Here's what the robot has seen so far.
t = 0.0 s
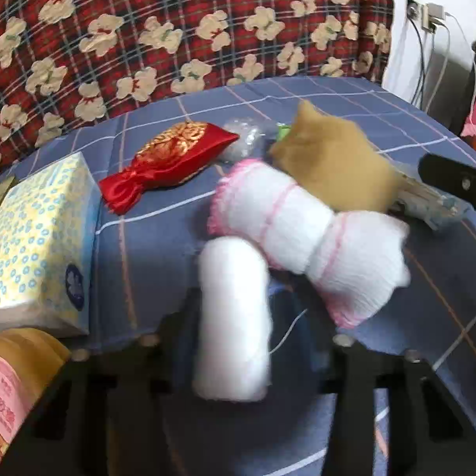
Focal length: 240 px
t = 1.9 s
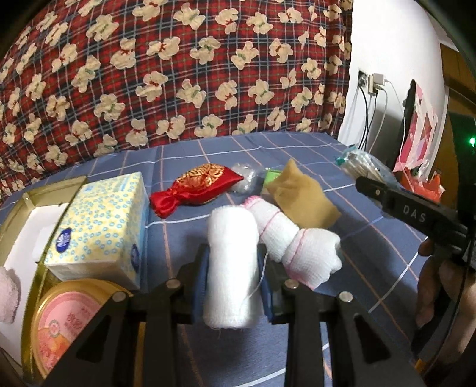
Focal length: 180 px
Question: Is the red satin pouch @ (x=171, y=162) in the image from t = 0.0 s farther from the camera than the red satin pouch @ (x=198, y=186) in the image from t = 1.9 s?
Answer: nope

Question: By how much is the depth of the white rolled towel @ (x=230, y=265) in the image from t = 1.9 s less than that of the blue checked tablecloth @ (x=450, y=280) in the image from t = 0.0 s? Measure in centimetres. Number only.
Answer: 3

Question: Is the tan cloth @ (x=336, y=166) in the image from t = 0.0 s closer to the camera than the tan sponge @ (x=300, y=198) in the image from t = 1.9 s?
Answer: yep

